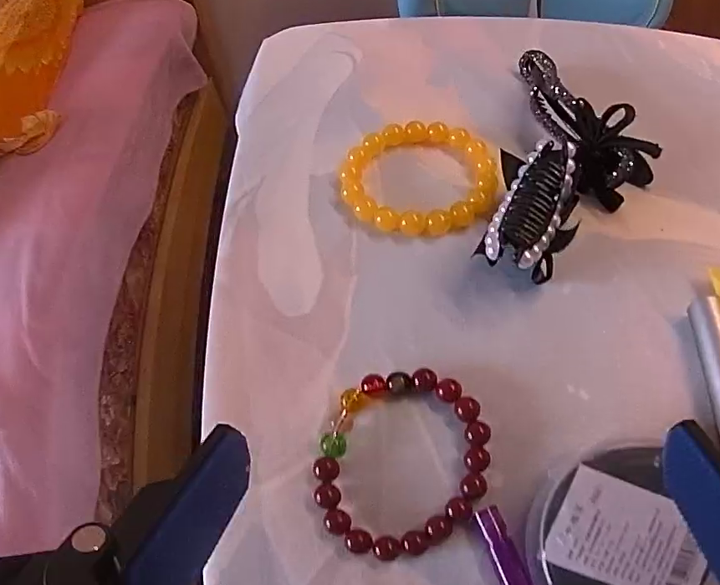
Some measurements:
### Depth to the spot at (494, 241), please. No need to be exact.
20 cm.

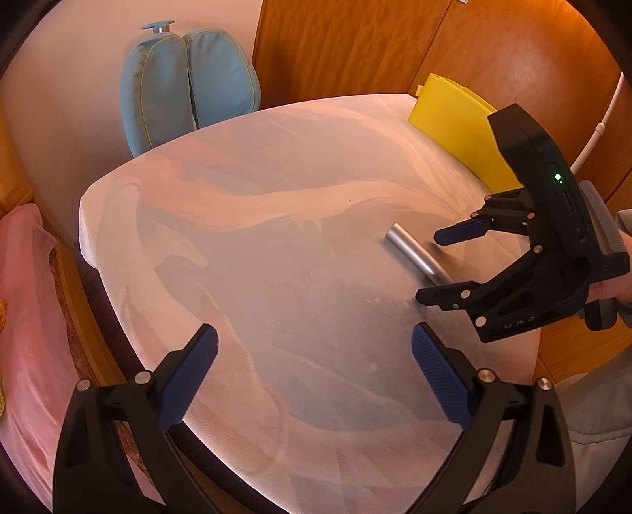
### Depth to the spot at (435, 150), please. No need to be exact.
36 cm.

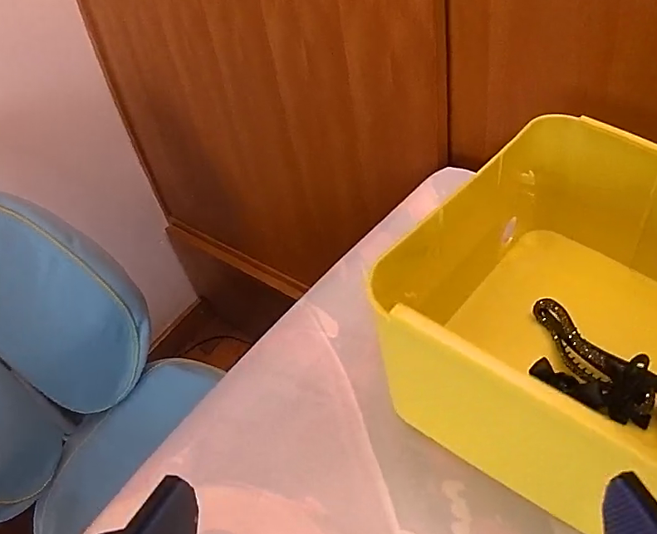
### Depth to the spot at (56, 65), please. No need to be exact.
82 cm.

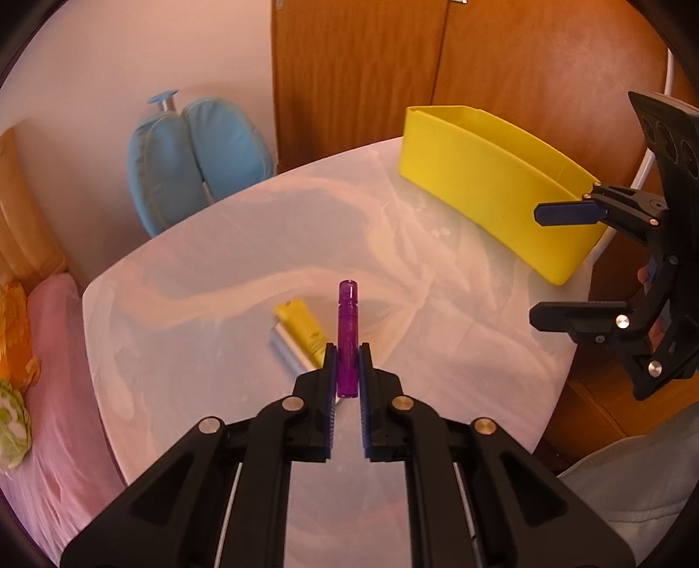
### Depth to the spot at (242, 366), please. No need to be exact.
21 cm.

